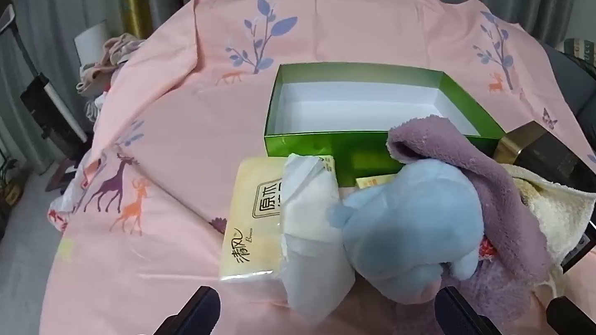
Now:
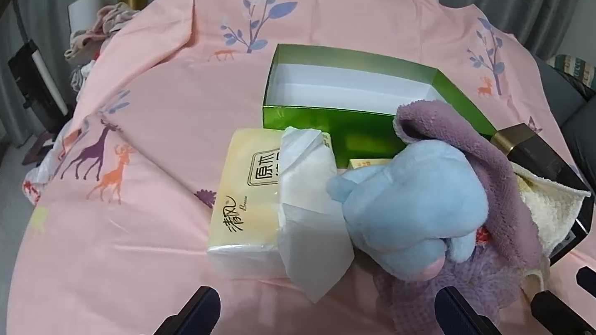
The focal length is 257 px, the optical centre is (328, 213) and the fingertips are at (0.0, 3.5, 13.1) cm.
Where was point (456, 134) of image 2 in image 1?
[450, 152]
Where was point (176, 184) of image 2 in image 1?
[192, 214]
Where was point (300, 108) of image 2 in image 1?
[301, 134]
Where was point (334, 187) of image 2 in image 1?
[331, 215]
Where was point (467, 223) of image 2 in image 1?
[462, 246]
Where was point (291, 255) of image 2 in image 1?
[294, 283]
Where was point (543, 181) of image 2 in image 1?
[552, 185]
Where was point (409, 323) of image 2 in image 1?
out of view
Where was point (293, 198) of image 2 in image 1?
[294, 227]
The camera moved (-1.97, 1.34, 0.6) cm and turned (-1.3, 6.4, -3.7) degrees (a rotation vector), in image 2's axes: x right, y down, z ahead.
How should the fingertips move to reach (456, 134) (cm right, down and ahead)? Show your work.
Same point in image 1: (450, 152)
Lens distortion: too large to triangulate
Depth ≈ 14.4 cm
Right of the camera ≈ 8.2 cm
Down from the camera ≈ -5.0 cm
From the fingertips = (right, down, depth) - fingertips = (8.2, -5.0, 14.4) - (0.0, 3.5, 13.1) = (8.2, -8.5, 1.3) cm
Between the fingers? no
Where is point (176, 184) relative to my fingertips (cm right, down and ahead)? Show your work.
Same point in image 1: (192, 214)
Lens distortion: too large to triangulate
Depth ≈ 21.0 cm
Right of the camera ≈ -14.3 cm
Down from the camera ≈ -2.7 cm
From the fingertips = (right, down, depth) - fingertips = (-14.3, -2.7, 21.0) - (0.0, 3.5, 13.1) = (-14.3, -6.2, 7.9) cm
Between the fingers? no
